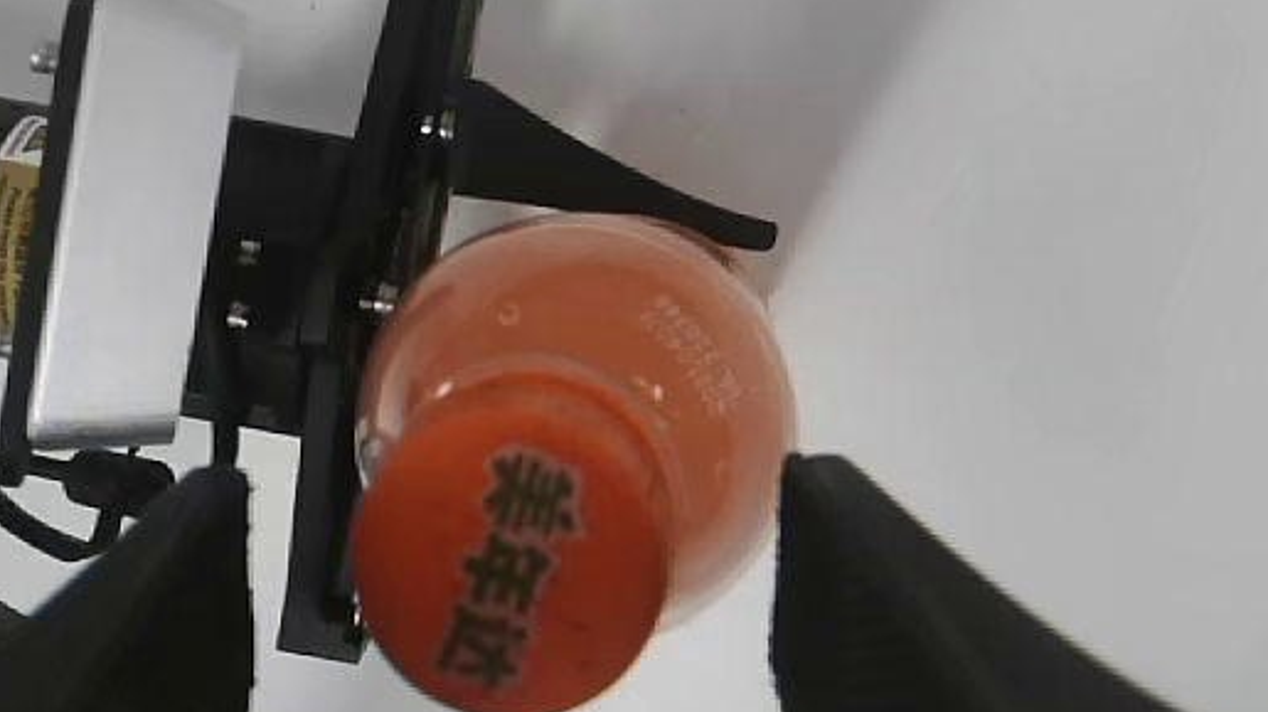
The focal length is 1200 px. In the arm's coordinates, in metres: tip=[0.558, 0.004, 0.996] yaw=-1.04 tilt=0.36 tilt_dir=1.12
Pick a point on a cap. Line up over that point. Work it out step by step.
Cap: pixel (513, 575)
Where the gripper would land: (516, 552)
Gap right in the picture ≈ 0.003 m
Gap up in the picture ≈ 0.003 m
Picture right, in the arm's axes = (cos(yaw), sin(yaw)) = (cos(-1.04), sin(-1.04)) = (0.506, -0.862)
Picture up, in the arm's axes = (-sin(yaw), cos(yaw)) = (0.862, 0.506)
Move = gap right × picture right + gap up × picture up = 0.003 × (0.506, -0.862) + 0.003 × (0.862, 0.506) = (0.004, -0.001) m
Goal = tip + move = (0.558, 0.004) + (0.004, -0.001) = (0.562, 0.003) m
Distance to move = √(0.004² + (-0.001)²) = 0.004 m
Lined up already (within 0.02 m)? 0.004 < 0.02, so yes
